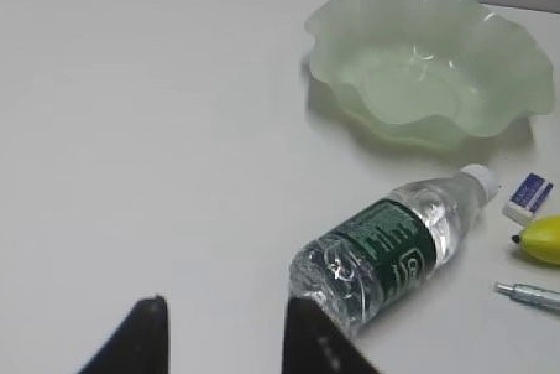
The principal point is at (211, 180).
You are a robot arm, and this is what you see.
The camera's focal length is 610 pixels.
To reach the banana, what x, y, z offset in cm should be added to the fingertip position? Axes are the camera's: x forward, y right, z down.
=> (30.6, 23.9, 1.1)
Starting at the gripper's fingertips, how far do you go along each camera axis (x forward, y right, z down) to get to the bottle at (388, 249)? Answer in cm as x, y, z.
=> (24.3, 10.3, 1.2)
